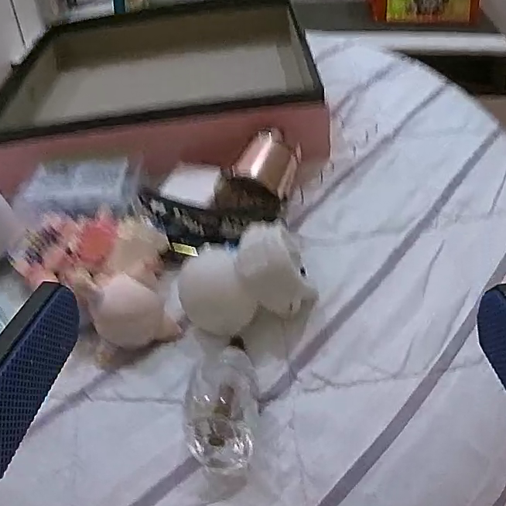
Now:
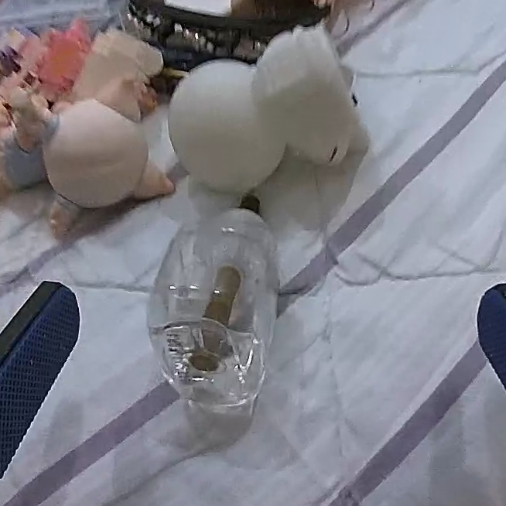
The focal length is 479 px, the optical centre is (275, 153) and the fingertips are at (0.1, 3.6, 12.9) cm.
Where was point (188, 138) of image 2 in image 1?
[193, 302]
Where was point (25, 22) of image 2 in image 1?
[57, 203]
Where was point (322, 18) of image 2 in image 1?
[280, 210]
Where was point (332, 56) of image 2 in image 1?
[285, 246]
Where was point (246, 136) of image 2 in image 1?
[232, 301]
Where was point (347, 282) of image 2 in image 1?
[304, 390]
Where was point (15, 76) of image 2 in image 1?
[56, 247]
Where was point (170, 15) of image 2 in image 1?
[170, 205]
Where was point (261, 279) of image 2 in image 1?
[247, 391]
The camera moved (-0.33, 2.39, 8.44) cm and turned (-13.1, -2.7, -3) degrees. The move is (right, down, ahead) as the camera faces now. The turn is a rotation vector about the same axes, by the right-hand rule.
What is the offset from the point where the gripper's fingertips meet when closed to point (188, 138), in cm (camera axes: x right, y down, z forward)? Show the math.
Same point in image 1: (193, 302)
Lens distortion: too large to triangulate
Depth ≈ 16.3 cm
Right of the camera = (x - centre x) · depth / focal length = (188 - 275) · 16.3 / 479 = -3.0 cm
Down from the camera = (y - centre y) · depth / focal length = (138 - 153) · 16.3 / 479 = -0.5 cm
From the fingertips = (right, down, depth) - fingertips = (-3.0, -0.5, 16.3) - (0.1, 3.6, 12.9) = (-3.1, -4.1, 3.4) cm
Would closing now pinch that exact spot? no
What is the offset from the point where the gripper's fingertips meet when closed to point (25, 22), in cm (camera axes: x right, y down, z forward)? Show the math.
Same point in image 1: (57, 203)
Lens distortion: too large to triangulate
Depth ≈ 21.5 cm
Right of the camera ≈ -12.9 cm
Down from the camera ≈ -6.7 cm
From the fingertips = (right, down, depth) - fingertips = (-12.9, -6.7, 21.5) - (0.1, 3.6, 12.9) = (-13.0, -10.3, 8.6) cm
Would closing now pinch that exact spot? no
